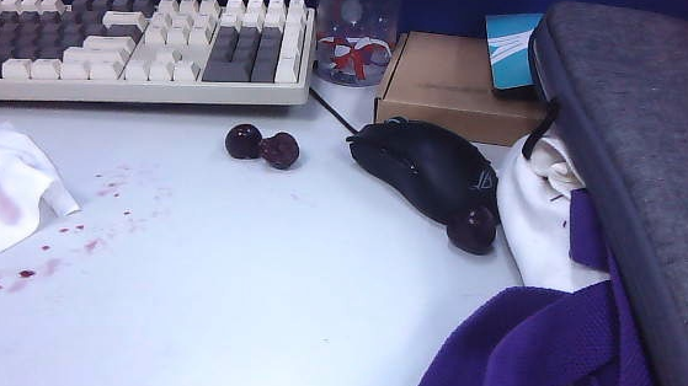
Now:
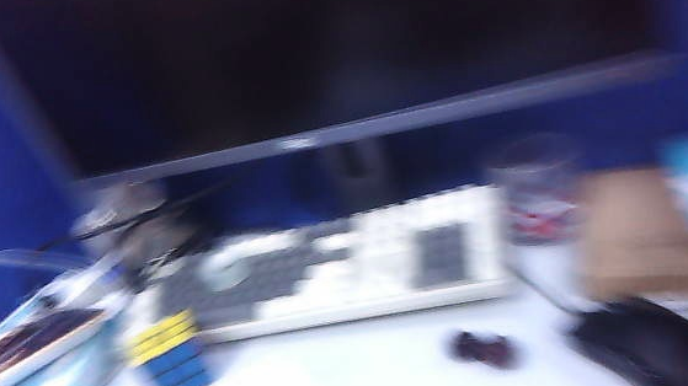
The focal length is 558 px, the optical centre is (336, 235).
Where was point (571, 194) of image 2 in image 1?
[386, 31]
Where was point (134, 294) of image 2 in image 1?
out of view
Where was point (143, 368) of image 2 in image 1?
out of view
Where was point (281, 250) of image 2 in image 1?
[48, 13]
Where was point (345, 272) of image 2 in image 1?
[124, 48]
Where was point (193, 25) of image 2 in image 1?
out of view
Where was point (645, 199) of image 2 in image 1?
[449, 55]
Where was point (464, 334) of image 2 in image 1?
[247, 128]
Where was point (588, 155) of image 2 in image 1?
[410, 6]
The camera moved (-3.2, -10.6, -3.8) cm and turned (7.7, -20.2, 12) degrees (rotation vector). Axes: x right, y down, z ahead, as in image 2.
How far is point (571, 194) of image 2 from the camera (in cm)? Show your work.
Same point in image 1: (386, 31)
Lens distortion: small
Corrected for the turn = (386, 31) rotated by (-7.7, 20.2, -12) degrees = (552, 72)
Disparity in y = 72 - 194 = -122 px
Pixels from centre = 72 - 235 = -163 px
Depth = (focal length * move down - pixels from centre * move ahead) / disparity = (558 * (-10.6) - (-163) * (-3.8)) / (-122) = (-5914.8 - 619.4) / (-122) = -6534.2 / (-122) = 53.6 cm
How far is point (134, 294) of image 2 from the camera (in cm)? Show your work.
Same point in image 1: out of view, so can't triangulate
Estimated depth ~ 70.6 cm
